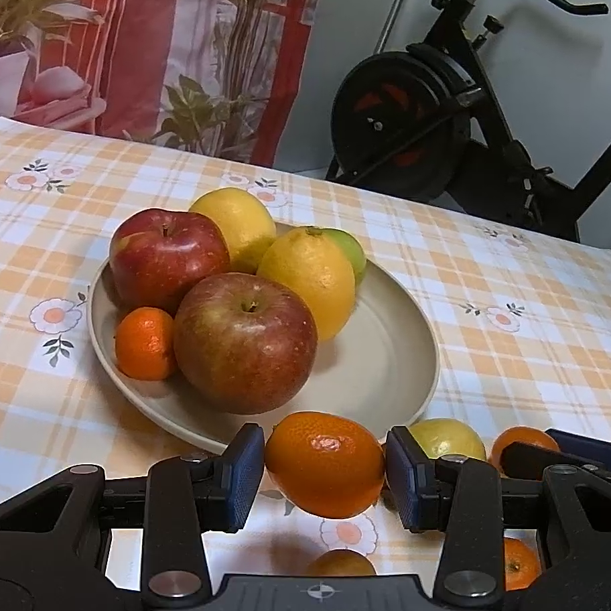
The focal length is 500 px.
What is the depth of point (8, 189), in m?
0.343
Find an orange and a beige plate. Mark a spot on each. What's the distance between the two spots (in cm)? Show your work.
Orange: pixel (323, 461), depth ≈ 14.4 cm
Beige plate: pixel (374, 376), depth ≈ 28.7 cm
Offset in the image plane ≈ 3.1 cm
Depth offset = 28.7 − 14.4 = 14.3 cm
Distance = √(offset in the image plane² + depth offset²) = √(3.1² + 14.3²) = 14.6 cm
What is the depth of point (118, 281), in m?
0.241
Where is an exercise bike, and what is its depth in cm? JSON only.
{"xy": [404, 110], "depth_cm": 132.6}
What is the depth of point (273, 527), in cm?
20.4
